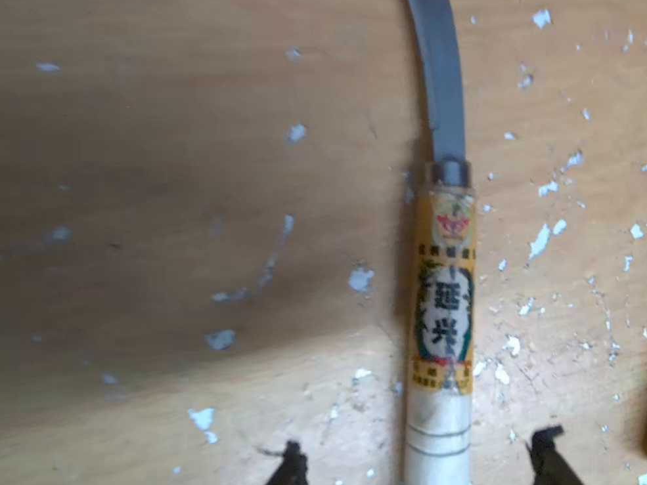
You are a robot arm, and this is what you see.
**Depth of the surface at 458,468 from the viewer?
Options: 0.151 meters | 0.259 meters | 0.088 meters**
0.151 meters

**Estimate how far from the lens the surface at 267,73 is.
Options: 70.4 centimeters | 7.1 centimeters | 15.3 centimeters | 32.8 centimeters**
15.3 centimeters

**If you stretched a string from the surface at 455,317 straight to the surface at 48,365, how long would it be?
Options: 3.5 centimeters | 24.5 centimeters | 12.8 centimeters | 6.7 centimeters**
12.8 centimeters

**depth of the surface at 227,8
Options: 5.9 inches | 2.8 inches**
5.9 inches

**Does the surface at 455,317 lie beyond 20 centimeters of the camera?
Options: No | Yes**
No

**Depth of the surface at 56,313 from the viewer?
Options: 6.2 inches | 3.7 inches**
6.2 inches

